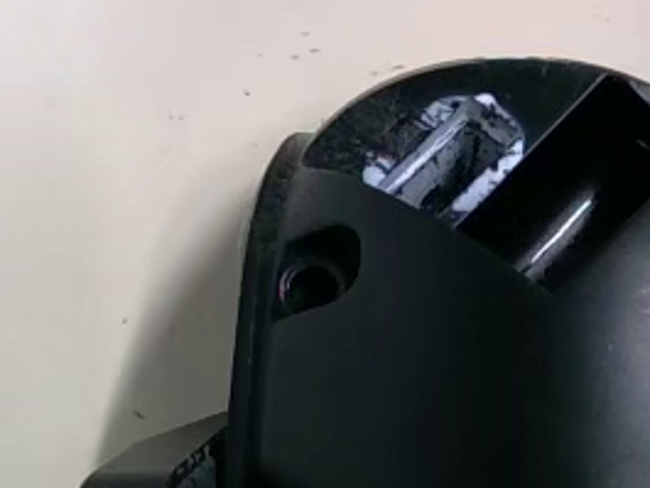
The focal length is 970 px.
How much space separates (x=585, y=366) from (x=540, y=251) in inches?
0.63

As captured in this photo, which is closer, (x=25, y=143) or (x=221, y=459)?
(x=221, y=459)

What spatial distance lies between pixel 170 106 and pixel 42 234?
0.025m

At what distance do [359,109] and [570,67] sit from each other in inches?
0.91

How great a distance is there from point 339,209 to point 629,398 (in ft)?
0.106

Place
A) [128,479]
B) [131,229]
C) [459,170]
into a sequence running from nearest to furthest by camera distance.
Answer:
[128,479]
[459,170]
[131,229]

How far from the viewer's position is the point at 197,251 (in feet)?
0.417

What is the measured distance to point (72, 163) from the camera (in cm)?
13.7

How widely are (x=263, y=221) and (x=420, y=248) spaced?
18 millimetres

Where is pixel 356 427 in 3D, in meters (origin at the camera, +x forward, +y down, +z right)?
(0.080, 0.016, 0.003)

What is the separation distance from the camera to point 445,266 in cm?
8.6

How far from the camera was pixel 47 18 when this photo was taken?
0.501 ft

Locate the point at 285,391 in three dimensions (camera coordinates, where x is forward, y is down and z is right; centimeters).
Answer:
(8.3, 1.3, -0.3)

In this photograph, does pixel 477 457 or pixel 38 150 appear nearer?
pixel 477 457

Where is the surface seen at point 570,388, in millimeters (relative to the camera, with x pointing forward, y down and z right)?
(79, 12, 21)

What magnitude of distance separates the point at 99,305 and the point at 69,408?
14mm

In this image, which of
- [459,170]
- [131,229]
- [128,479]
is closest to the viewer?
[128,479]

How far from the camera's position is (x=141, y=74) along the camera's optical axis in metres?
0.145

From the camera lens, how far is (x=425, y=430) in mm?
79

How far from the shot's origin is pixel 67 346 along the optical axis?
122 mm

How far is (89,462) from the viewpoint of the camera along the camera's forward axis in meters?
0.114

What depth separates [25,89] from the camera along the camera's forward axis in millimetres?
145

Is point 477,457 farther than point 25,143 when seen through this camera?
No
